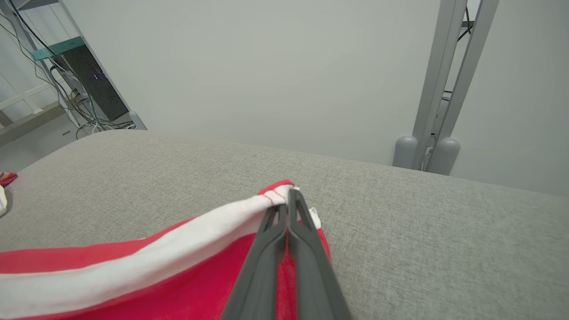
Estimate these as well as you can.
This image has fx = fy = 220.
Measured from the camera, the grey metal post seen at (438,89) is 361 millimetres away.
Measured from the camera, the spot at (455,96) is 357 millimetres away.
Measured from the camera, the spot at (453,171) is 437 millimetres away.
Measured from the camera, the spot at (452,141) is 406 millimetres away.
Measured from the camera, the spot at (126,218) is 213 millimetres away.
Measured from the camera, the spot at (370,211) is 170 millimetres away.
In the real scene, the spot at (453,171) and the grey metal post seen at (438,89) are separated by 178 millimetres, point to point.
